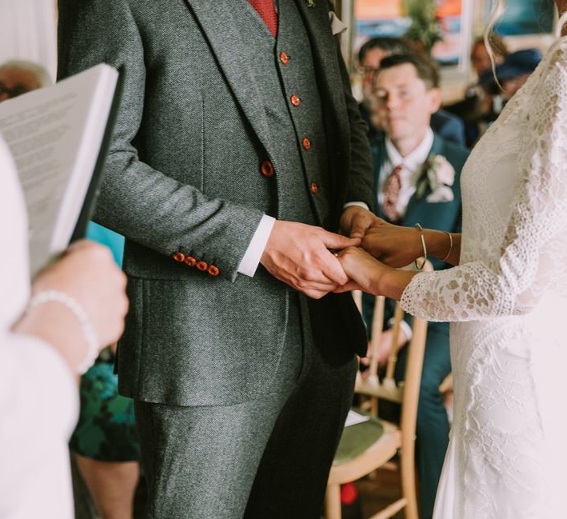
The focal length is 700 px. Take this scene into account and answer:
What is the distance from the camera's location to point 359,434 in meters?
2.27

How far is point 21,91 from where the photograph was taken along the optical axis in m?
2.53

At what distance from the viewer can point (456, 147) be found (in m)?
3.37

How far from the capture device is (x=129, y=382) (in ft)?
4.48

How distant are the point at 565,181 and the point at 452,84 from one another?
14.6ft

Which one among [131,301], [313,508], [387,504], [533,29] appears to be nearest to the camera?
[131,301]

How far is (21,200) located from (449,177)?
8.72ft

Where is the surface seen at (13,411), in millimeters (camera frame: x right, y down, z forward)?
(-232, 130, 598)

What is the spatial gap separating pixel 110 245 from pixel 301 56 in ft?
3.86

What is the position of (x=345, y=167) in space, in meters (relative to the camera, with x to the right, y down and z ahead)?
(0.14, -0.20, 1.51)

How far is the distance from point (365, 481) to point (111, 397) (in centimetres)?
140

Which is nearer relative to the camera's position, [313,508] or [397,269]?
[397,269]

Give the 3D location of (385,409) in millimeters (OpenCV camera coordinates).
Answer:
(487, 716, 3325)

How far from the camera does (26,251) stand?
2.33ft

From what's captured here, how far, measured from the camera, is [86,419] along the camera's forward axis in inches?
90.7

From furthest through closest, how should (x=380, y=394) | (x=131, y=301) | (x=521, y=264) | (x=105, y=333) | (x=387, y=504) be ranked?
(x=387, y=504) → (x=380, y=394) → (x=131, y=301) → (x=521, y=264) → (x=105, y=333)

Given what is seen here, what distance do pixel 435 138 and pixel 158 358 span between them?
237cm

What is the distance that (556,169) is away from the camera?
108cm

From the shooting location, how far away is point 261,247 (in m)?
1.29

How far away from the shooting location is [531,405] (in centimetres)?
126

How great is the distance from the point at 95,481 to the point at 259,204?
1.44 meters

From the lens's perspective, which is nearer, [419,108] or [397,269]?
[397,269]

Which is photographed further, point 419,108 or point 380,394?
point 419,108
